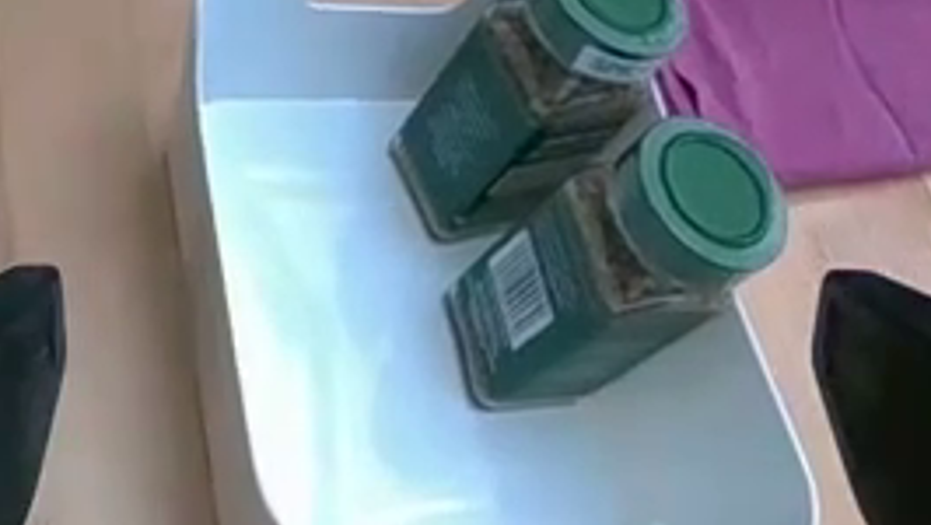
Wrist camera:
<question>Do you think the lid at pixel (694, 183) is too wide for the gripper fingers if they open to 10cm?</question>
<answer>no</answer>
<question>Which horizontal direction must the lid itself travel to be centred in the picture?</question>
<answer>left</answer>
